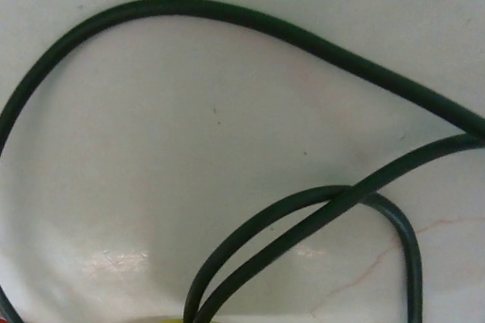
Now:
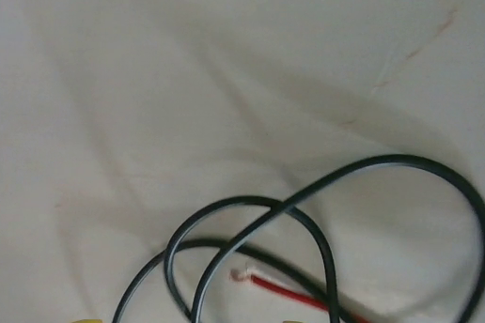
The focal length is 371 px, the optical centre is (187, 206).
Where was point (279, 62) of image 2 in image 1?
out of view
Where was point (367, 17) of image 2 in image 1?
out of view
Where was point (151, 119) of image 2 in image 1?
out of view
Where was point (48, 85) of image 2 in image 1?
out of view
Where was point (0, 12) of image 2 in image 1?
out of view
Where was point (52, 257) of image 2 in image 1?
out of view
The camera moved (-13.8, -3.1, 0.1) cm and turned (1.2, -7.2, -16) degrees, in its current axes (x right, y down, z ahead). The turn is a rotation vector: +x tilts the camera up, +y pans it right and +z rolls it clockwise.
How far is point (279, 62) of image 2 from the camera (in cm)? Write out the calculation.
Match in image 1: out of view, so can't triangulate
Depth by eye ≈ 10.7 cm
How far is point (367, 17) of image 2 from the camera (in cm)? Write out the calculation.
Match in image 1: out of view, so can't triangulate
Depth by eye ≈ 9.6 cm
